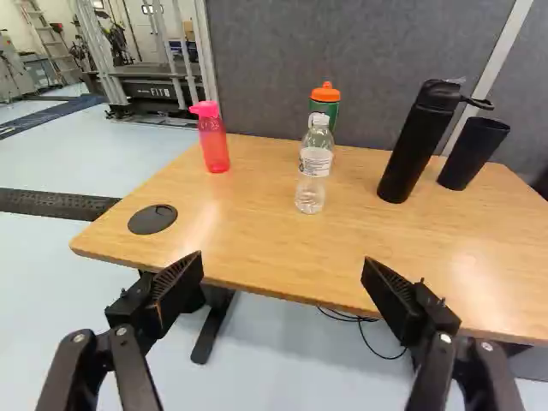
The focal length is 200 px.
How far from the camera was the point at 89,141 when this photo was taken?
8.109 feet

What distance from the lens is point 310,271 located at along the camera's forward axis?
0.351 meters

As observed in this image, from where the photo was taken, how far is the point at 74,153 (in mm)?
2224

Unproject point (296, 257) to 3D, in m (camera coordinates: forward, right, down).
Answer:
(0.372, 0.030, 0.080)

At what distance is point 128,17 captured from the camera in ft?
16.751

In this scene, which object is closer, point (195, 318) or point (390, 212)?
point (390, 212)

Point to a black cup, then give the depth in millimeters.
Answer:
[473, 155], 482 millimeters

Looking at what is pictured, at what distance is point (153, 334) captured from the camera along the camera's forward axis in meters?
0.116

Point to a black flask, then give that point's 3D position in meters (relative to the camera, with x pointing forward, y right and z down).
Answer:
(418, 141), at (0.406, 0.278, -0.145)

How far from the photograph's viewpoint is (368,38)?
0.575 meters

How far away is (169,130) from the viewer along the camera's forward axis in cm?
276.9

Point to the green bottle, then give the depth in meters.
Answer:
(324,105), 0.478 meters

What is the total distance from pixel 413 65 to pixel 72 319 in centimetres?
169.5

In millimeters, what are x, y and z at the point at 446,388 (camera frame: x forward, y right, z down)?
(80, 69, 72)

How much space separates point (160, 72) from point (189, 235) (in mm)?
3109

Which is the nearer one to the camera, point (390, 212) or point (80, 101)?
point (390, 212)

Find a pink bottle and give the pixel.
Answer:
(214,137)

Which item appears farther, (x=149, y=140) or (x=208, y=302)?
(x=149, y=140)

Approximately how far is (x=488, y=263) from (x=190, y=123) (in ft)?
11.082

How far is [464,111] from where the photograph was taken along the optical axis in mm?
635

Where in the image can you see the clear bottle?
[312, 171]

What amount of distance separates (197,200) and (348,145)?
58.8 cm
